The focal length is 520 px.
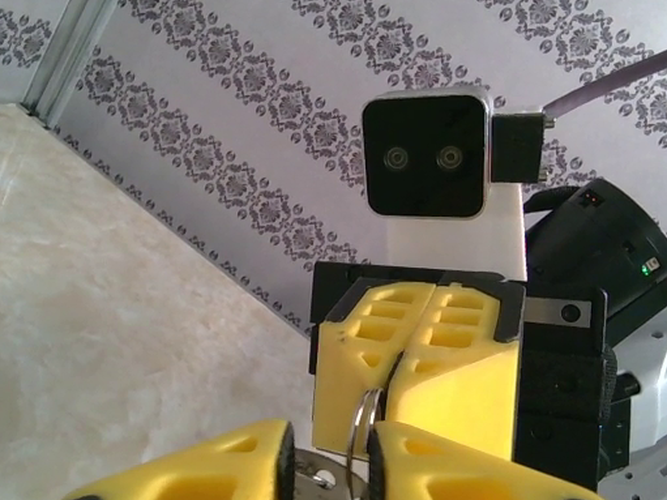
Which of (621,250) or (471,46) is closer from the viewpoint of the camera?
(621,250)

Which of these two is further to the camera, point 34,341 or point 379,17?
point 379,17

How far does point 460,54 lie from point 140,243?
1.442ft

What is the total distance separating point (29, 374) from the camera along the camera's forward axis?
0.361 meters

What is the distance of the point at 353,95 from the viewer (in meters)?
0.658

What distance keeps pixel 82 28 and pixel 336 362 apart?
736mm

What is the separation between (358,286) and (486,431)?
0.205 ft

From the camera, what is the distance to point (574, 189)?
25.6cm

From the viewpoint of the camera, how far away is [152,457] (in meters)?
0.370

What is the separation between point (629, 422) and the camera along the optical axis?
26.9cm

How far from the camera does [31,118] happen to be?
716 millimetres

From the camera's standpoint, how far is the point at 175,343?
1.593ft

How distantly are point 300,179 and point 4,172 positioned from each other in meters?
0.344

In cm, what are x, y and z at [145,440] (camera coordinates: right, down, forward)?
(-14.0, 14.2, 37.8)

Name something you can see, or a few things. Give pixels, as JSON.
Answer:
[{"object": "keyring", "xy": [353, 458]}]

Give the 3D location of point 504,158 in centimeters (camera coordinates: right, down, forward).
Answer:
(5.7, -3.1, 17.3)

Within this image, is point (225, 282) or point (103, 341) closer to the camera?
point (103, 341)

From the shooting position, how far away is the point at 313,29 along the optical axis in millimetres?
649
